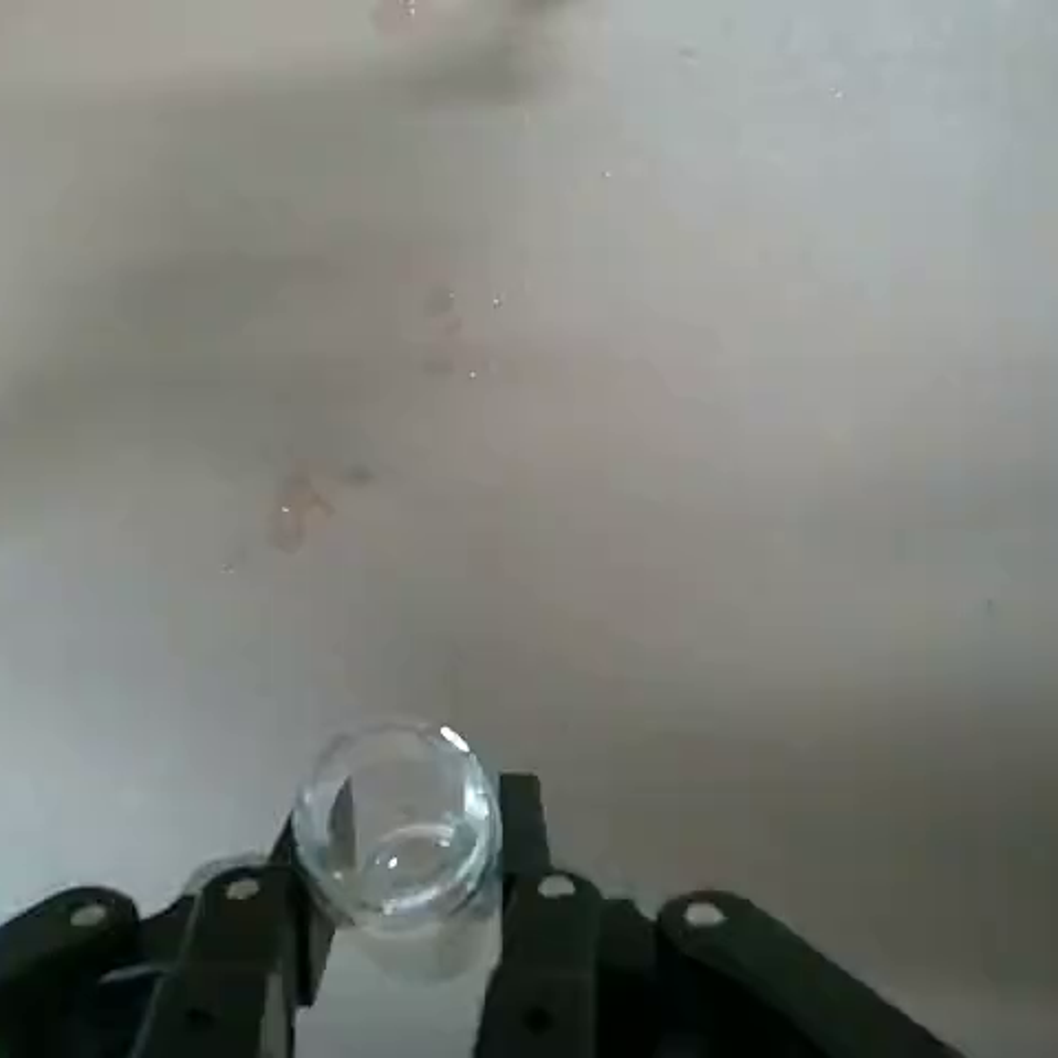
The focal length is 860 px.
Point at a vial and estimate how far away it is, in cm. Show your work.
Pixel: (395, 821)
Endpoints: (378, 721), (416, 929)
Span in pixels = √((416 − 378)² + (929 − 721)²) = 211 px
Real span ≈ 3.2 cm
Distance from the camera = focal length × real span / span in pixels = 860 × 3.2 / 211 = 13.0 cm
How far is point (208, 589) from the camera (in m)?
0.34
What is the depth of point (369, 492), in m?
0.34
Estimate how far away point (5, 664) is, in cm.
35.7
